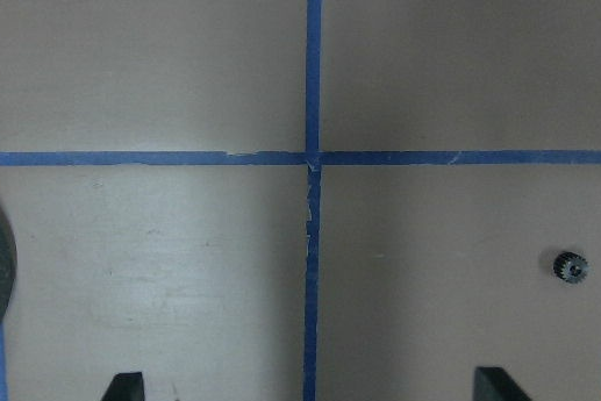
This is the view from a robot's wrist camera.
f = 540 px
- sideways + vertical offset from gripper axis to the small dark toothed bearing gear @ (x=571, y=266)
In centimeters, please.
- Right by 21.7 cm / down by 2.7 cm
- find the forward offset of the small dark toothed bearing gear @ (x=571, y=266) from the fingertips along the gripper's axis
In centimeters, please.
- Approximately 23.8 cm
